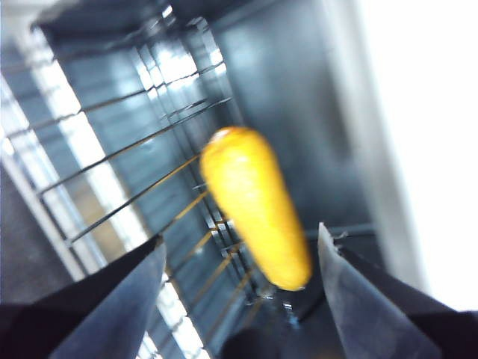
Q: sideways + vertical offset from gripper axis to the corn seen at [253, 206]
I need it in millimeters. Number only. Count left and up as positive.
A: -6, -22
